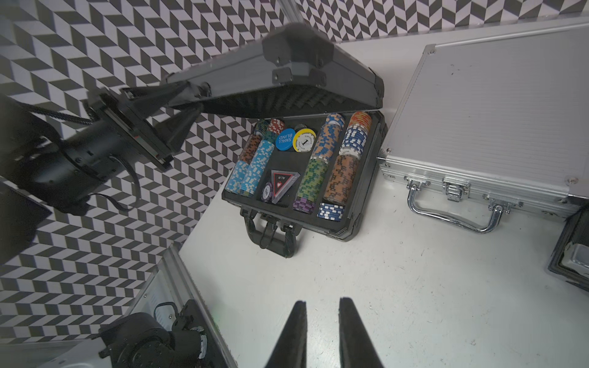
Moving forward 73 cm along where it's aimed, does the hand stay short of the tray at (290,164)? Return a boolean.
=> false
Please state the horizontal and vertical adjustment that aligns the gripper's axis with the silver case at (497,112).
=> Move 22.1 cm to the right and 5.5 cm up.
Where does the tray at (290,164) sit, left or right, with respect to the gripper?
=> Easy: left.
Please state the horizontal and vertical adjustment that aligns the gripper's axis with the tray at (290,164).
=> The in-plane displacement from the gripper axis to the tray at (290,164) amounts to 2.7 cm to the left and 5.6 cm down.
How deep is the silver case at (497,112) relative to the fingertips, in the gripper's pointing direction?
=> Something like 18.9 cm.
